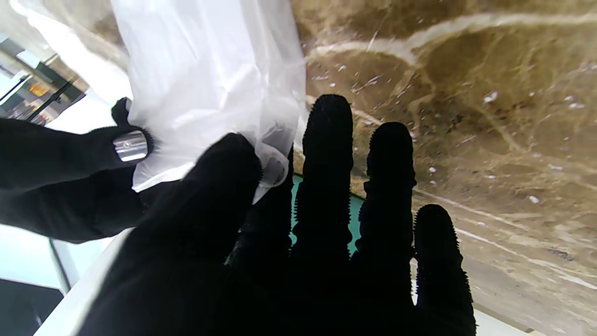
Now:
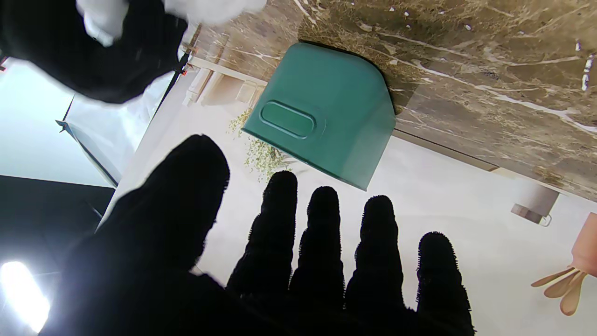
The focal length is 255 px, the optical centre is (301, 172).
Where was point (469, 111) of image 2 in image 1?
[512, 279]
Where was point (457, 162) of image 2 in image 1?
[483, 315]
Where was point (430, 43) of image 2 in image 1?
[465, 204]
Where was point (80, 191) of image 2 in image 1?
[31, 293]
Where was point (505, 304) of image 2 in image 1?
out of view
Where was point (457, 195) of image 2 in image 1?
out of view
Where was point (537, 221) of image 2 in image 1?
out of view
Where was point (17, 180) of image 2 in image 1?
out of view
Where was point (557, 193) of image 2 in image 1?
out of view
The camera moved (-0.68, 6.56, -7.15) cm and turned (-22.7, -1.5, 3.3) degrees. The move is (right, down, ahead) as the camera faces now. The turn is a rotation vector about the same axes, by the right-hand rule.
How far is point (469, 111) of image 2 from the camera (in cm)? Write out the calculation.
Same point in image 1: (512, 279)
Lens distortion: small
Corrected for the turn = (512, 279) rotated by (22.7, 1.5, -3.3) degrees = (511, 162)
Parallax in y = 162 - 111 = 51 px
Pixels from centre = 162 - 172 = -10 px
Depth = (focal length * move down - pixels from centre * move ahead) / parallax = (255 * 6.56 - (-10) * (-7.15)) / 51 = (1672.8 - 71.5) / 51 = 1601.3 / 51 = 31.4 cm
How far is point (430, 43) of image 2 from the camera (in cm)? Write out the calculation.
Same point in image 1: (465, 204)
Lens distortion: small
Corrected for the turn = (465, 204) rotated by (22.7, 1.5, -3.3) degrees = (480, 90)
Parallax in x = 480 - 430 = 50 px
Pixels from centre = 480 - 301 = 179 px
Depth = (focal length * move right - pixels from centre * move ahead) / parallax = (255 * (-0.68) - 179 * (-7.15)) / 50 = (-173.4 - (-1279.85)) / 50 = 1106.45 / 50 = 22.1 cm
